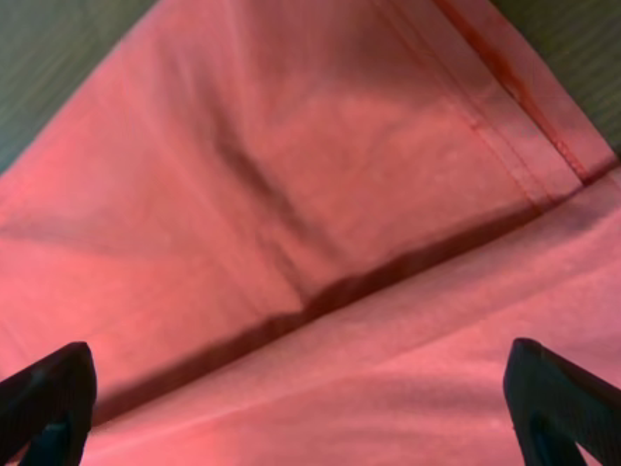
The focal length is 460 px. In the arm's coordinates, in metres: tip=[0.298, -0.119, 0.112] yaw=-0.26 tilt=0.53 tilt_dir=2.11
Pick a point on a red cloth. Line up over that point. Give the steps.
Red cloth: pixel (295, 211)
Where the gripper would land: (400, 271)
Gap right in the image ≈ -0.053 m
Gap up in the image ≈ 0.026 m
Image right, in the arm's axes = (cos(yaw), sin(yaw)) = (cos(-0.26), sin(-0.26)) = (0.966, -0.257)
Image up, in the arm's axes = (-sin(yaw), cos(yaw)) = (0.257, 0.966)
Move = gap right × image right + gap up × image up = -0.053 × (0.966, -0.257) + 0.026 × (0.257, 0.966) = (-0.045, 0.039) m
Goal = tip + move = (0.298, -0.119) + (-0.045, 0.039) = (0.253, -0.080) m
Length of the move = √((-0.045)² + 0.039²) = 0.060 m
Lined up already (within 0.02 m)? 0.060 ≥ 0.02, so no
